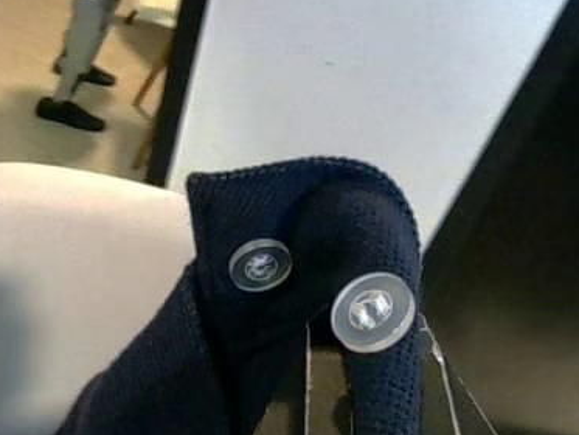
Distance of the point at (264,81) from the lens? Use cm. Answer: 69.8
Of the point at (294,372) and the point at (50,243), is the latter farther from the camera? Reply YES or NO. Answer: YES
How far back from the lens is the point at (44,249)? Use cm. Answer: 32.5
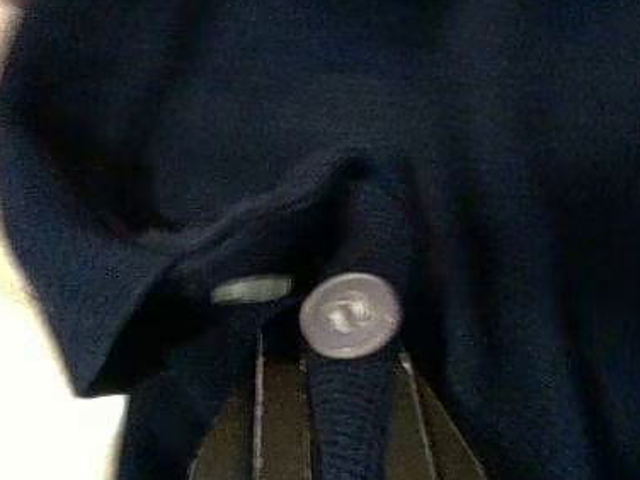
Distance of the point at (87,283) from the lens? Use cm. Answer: 8.0
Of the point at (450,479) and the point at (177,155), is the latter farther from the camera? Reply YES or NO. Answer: YES
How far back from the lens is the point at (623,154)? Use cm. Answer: 9.5
